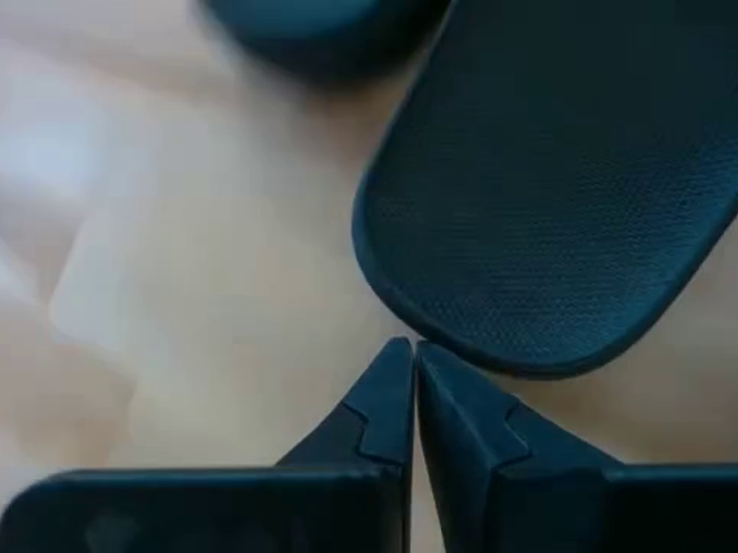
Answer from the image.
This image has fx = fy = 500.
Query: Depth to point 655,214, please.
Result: ~0.114 m
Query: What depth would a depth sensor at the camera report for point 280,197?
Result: ~0.160 m
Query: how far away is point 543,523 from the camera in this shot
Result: ~0.048 m
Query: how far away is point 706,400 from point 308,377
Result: ~0.105 m
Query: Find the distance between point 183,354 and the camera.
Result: ~0.166 m
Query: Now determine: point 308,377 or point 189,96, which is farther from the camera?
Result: Point 189,96
